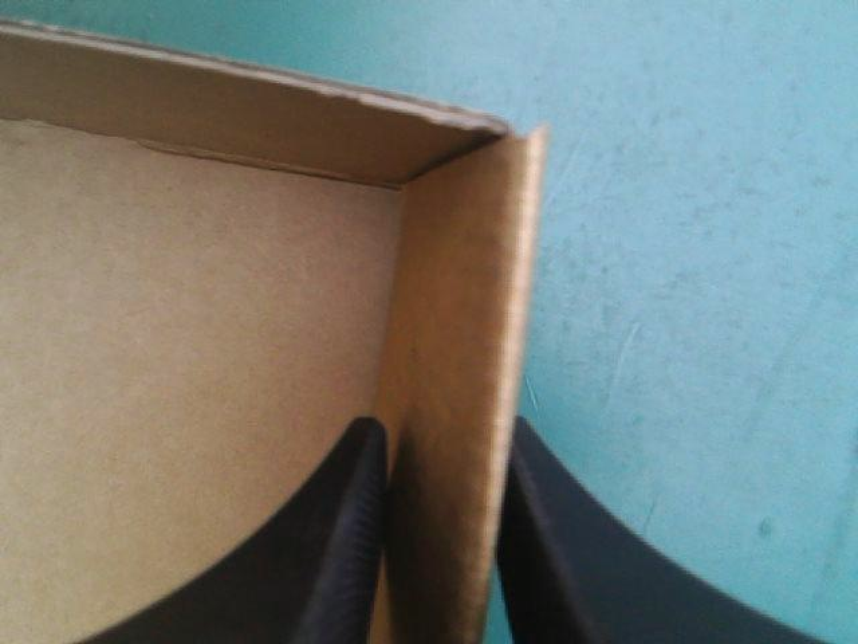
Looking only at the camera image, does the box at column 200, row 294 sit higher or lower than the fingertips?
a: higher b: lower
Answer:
a
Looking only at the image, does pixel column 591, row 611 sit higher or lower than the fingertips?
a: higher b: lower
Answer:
b
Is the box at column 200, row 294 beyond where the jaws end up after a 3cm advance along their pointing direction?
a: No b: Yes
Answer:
b
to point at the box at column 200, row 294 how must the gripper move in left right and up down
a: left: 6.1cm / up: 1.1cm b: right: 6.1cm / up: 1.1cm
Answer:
a
